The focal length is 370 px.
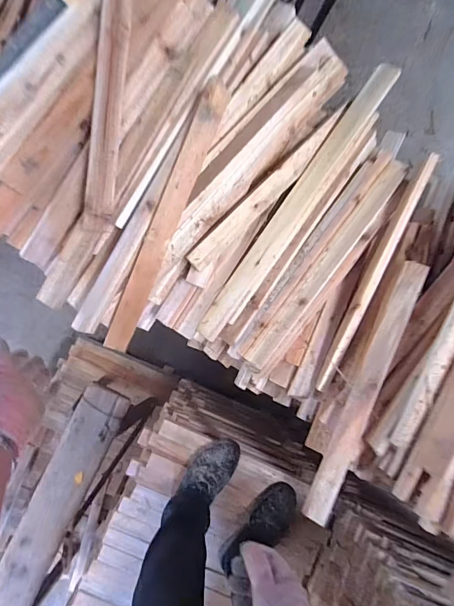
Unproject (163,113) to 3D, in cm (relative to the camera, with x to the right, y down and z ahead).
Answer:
(-10.8, -32.3, 63.1)

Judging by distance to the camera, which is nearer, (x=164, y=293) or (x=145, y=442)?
(x=164, y=293)

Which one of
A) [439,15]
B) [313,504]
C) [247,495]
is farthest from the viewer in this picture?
[439,15]

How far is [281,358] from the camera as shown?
2.580 feet

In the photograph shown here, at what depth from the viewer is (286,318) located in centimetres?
75.5

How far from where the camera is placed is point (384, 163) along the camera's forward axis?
0.74 metres

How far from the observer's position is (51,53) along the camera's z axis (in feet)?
1.81

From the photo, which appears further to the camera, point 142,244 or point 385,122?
point 385,122

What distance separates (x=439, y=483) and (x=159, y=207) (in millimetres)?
643

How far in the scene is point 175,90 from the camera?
635 mm

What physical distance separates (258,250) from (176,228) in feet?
0.56

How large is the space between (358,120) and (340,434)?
0.59 metres

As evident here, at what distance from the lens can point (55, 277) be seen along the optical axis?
62.9 centimetres

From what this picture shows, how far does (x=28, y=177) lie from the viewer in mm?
595

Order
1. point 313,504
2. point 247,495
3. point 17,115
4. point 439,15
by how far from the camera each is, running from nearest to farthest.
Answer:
point 17,115 → point 313,504 → point 247,495 → point 439,15

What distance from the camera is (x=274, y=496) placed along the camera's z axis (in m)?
0.93

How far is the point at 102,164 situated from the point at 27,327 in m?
1.59

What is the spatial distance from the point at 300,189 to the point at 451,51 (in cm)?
187.0

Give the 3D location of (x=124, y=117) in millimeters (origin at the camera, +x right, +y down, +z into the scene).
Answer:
(-171, -307, 616)

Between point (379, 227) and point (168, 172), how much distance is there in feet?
1.42

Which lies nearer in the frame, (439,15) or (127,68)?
(127,68)

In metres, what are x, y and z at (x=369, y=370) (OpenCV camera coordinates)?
(0.263, 0.125, 0.684)

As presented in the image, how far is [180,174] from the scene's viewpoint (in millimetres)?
636
